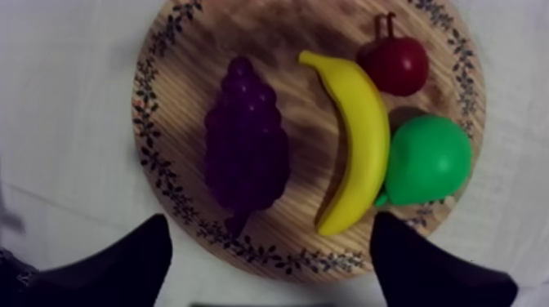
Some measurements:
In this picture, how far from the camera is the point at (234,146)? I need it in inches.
8.3 inches
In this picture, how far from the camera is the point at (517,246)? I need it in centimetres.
27.0 centimetres
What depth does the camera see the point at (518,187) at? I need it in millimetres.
258 millimetres
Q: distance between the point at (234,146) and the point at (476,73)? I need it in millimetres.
210 millimetres
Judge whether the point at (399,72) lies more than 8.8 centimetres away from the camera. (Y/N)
Y
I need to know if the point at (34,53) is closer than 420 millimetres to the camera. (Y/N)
Y
